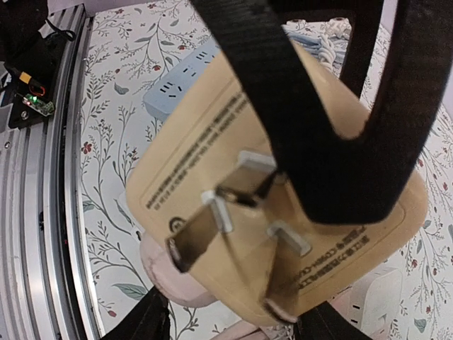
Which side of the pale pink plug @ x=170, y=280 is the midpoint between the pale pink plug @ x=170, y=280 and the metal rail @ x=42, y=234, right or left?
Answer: left
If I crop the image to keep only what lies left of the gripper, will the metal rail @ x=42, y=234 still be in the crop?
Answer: yes
